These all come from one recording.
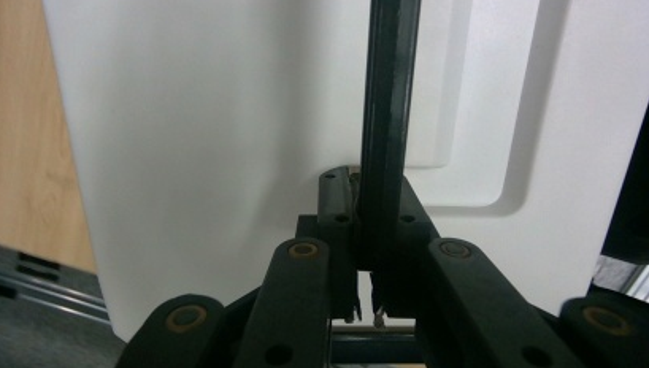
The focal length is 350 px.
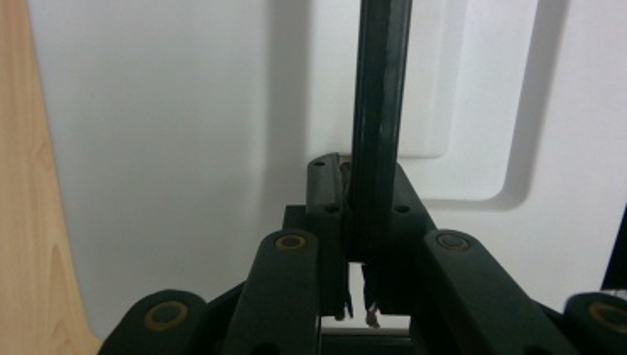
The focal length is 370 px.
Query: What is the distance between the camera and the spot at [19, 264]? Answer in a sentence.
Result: I'd estimate 31.0 cm.
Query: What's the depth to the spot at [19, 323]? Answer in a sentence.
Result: It's 32.4 cm away.
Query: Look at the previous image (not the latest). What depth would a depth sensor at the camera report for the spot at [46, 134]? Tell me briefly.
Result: 28.9 cm, roughly.
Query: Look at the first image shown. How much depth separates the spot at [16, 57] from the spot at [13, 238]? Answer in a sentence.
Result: My estimate is 4.1 cm.
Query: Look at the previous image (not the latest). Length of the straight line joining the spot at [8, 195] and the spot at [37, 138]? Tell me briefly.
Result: approx 6.2 cm
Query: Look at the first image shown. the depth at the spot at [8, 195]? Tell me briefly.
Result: 30.4 cm from the camera.
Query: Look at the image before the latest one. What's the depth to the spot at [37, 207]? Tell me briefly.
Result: About 30.6 cm.
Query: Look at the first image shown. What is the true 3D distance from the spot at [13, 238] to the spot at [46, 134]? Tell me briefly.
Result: Just about 10.8 cm.
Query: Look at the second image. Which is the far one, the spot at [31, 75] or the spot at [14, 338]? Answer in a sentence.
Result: The spot at [14, 338] is the more distant one.
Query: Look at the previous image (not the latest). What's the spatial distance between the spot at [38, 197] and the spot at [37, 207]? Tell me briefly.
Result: Roughly 0.9 cm.
